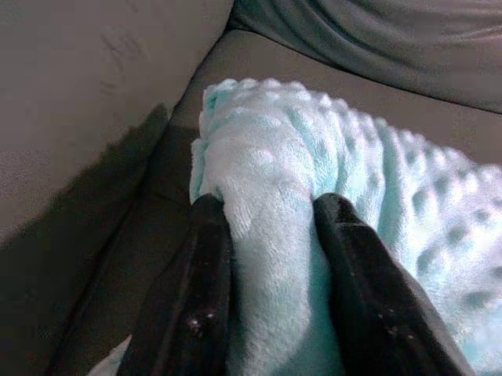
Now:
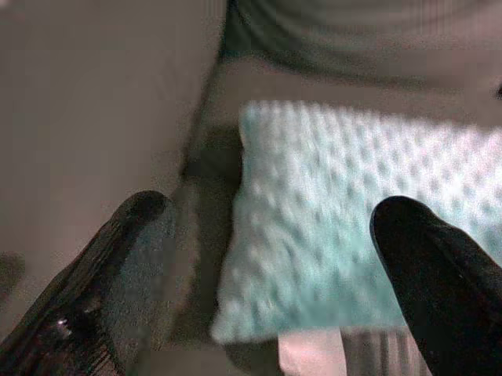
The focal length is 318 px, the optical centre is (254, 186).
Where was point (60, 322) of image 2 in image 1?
on the gripper
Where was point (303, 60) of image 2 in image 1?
[338, 49]
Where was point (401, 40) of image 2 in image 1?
[481, 39]
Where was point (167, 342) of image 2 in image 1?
out of view
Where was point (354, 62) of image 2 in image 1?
[408, 61]
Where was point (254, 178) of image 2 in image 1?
hidden
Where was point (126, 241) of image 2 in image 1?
on the gripper
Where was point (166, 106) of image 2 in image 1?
[119, 105]
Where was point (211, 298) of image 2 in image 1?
out of view
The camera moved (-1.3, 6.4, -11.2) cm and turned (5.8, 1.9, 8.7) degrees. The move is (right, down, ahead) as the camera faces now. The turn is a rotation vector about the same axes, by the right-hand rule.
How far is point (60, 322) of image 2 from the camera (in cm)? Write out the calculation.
In image 1: it moves with the camera, so can't triangulate
Depth ≈ 5.5 cm
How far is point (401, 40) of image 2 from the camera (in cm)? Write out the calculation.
In image 1: (481, 39)
Lens distortion: small
With the camera's turn undone = (481, 39) rotated by (-5.8, -1.9, -8.7) degrees = (435, 50)
Disparity in x = 435 − 401 = 34 px
Pixels from centre = 435 − 254 = 181 px
Depth = (focal length × move right − pixels from centre × move ahead) ÷ disparity = (318 × (-1.3) − 181 × (-11.2)) ÷ 34 = (-413.4 − (-2027.2)) ÷ 34 = 1613.8 ÷ 34 = 47.5 cm
